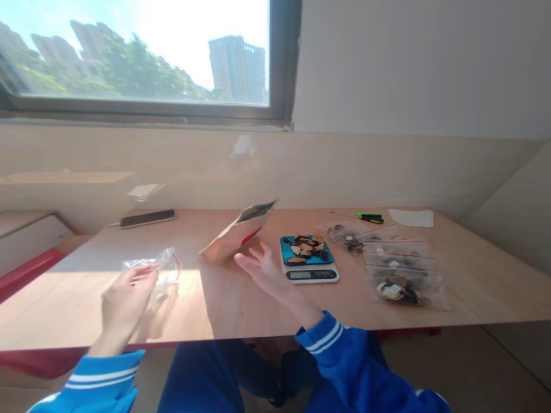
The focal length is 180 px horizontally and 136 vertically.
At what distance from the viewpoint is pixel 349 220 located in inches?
25.52

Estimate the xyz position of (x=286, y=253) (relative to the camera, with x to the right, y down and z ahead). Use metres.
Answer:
(0.030, 0.165, 0.480)

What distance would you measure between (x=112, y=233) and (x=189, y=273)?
0.334m

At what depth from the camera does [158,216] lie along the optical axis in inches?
26.47

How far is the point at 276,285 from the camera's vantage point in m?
0.273

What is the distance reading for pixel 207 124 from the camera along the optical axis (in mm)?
552

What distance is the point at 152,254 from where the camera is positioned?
19.91 inches

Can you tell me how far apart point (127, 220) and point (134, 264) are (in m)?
0.326

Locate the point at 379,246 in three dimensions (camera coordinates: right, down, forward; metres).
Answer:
(0.275, 0.140, 0.471)

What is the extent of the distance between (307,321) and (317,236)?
301mm

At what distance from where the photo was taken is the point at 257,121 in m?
0.546

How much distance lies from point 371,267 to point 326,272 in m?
0.104

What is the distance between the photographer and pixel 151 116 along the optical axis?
54.8 centimetres

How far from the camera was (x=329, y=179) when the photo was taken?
95.0cm

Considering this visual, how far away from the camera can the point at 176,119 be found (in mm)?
548

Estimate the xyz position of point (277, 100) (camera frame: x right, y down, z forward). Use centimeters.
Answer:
(0.8, -39.7, 51.8)
